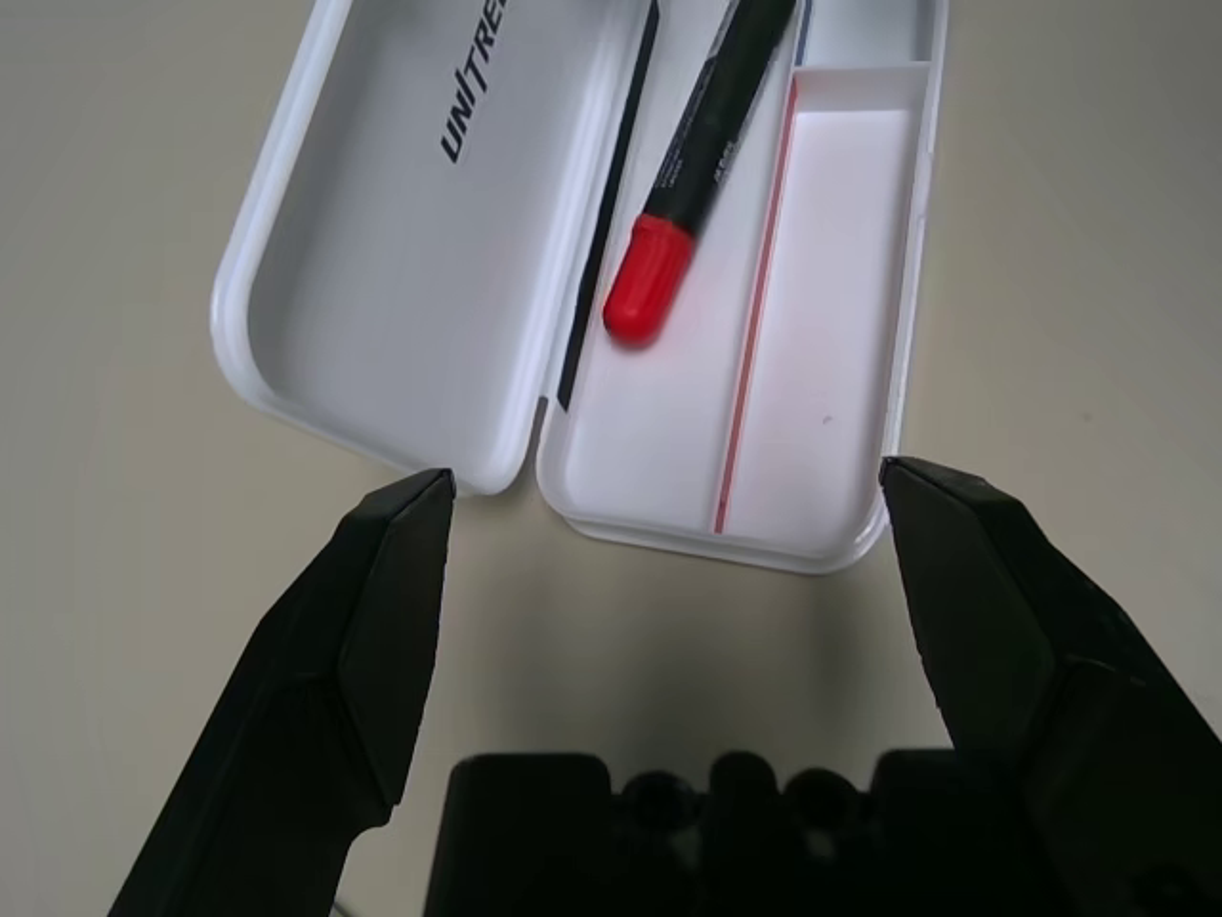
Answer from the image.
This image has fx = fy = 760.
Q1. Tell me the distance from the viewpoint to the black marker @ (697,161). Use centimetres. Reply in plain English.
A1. The distance from the camera to the black marker @ (697,161) is 21 centimetres.

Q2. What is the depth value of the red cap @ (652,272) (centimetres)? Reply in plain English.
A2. The camera is separated from the red cap @ (652,272) by 20 centimetres.

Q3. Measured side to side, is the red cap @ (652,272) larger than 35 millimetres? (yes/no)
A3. No

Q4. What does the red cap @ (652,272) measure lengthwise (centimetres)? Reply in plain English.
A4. The object referred to as the red cap @ (652,272) is roughly 3 centimetres long.

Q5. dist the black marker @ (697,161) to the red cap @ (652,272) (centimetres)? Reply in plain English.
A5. The 3D distance between the black marker @ (697,161) and the red cap @ (652,272) comes to 4 centimetres.

